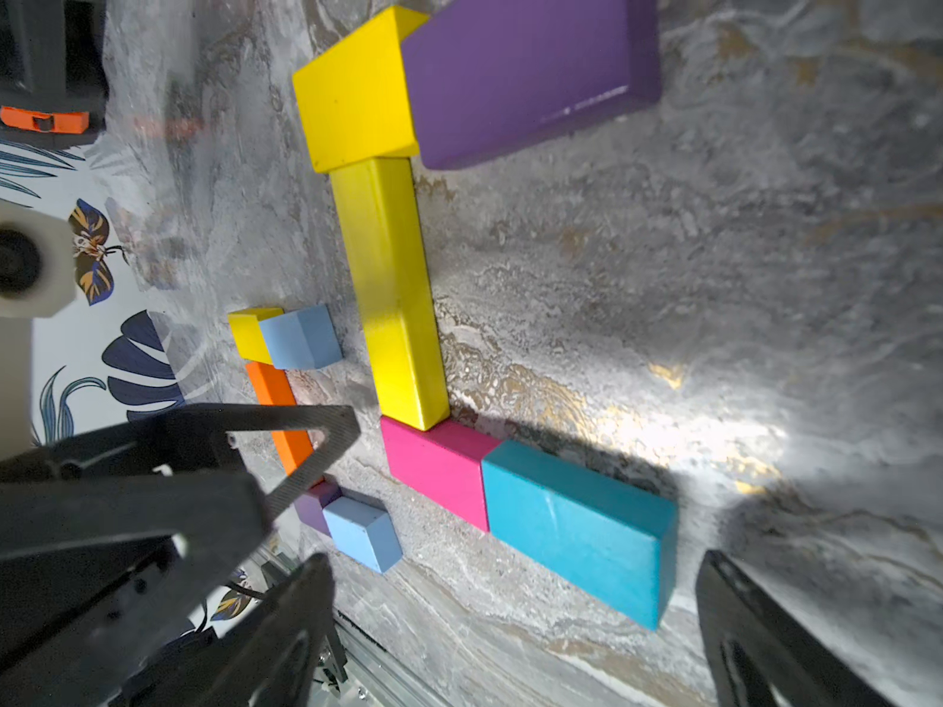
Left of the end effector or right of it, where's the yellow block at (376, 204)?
left
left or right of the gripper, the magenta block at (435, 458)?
left
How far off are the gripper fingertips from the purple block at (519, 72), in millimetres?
106 mm
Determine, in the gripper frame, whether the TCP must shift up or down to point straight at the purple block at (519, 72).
up
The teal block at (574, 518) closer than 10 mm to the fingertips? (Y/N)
N
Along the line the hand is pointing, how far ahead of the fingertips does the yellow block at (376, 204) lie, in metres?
0.073 m
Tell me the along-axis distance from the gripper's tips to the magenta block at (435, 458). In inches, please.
2.1 in
